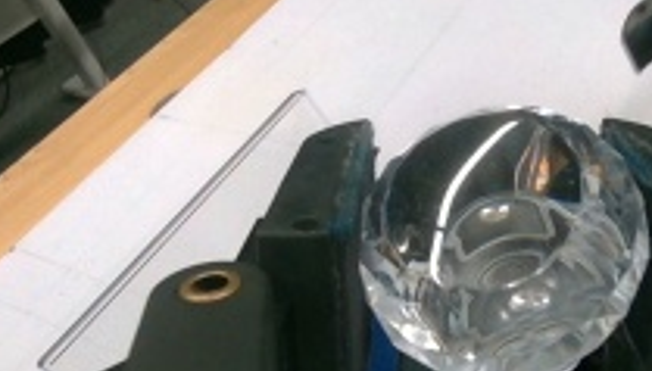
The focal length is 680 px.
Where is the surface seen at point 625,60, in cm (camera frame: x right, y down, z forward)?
(17.8, -7.5, 38.2)

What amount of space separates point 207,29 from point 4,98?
1629mm

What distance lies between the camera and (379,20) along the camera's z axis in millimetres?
489

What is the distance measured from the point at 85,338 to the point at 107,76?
1.645 m

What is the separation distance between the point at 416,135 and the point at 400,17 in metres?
0.131

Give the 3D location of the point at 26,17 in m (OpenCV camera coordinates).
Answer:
(-0.688, -0.393, 1.772)

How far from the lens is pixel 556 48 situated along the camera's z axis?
40.9cm

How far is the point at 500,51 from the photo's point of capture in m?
0.423

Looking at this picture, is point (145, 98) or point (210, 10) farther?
point (210, 10)

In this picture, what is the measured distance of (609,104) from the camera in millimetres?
359

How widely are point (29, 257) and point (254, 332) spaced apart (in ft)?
1.206

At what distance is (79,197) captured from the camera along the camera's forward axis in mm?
432

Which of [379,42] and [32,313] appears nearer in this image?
[32,313]

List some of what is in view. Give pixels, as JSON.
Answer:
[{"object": "faceted clear knob stamp", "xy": [506, 247]}]

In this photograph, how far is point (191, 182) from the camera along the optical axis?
1.356 feet

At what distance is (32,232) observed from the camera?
0.420m

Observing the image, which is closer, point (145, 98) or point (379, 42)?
point (379, 42)

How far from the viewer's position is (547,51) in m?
0.410
